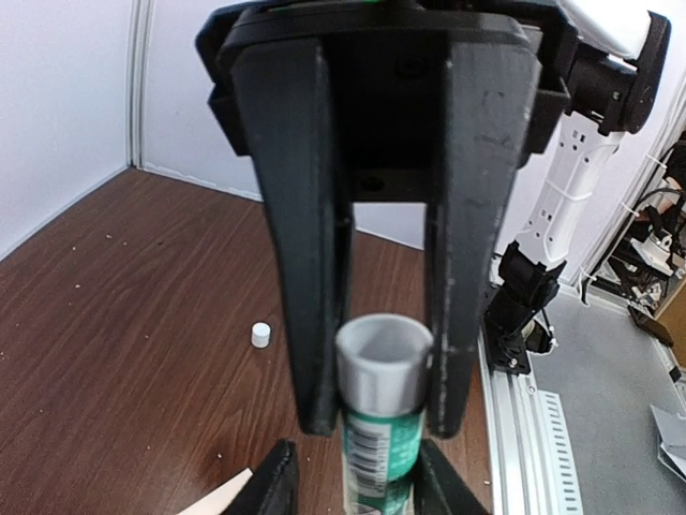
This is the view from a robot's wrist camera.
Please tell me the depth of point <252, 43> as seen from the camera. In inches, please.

2.5 in

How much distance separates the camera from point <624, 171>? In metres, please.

0.537 m

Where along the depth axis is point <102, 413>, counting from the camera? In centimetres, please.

27.1 cm

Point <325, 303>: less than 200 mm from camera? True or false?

true

